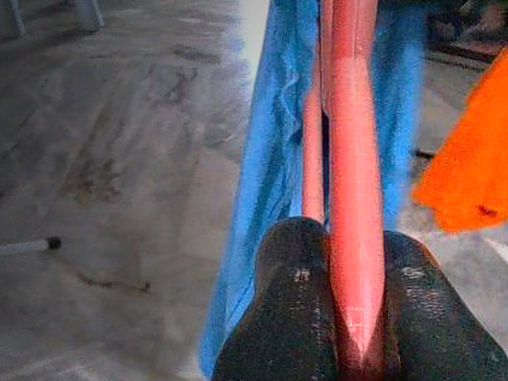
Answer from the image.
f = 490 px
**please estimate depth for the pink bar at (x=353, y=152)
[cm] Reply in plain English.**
About 8.1 cm from the camera.

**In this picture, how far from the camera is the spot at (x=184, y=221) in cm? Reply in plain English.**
The camera is 113.1 cm from the spot at (x=184, y=221).

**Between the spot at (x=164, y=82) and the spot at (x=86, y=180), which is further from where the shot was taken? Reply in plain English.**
The spot at (x=164, y=82) sits farther back.

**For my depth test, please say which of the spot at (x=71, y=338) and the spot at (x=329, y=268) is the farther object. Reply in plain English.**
The spot at (x=71, y=338), by depth.

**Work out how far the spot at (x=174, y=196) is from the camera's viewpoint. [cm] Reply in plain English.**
119.2 cm or so.

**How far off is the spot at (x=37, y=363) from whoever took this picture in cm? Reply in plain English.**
Around 86.4 cm.

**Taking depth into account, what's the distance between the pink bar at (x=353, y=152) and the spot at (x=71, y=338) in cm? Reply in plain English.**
It comes to 92.8 cm.

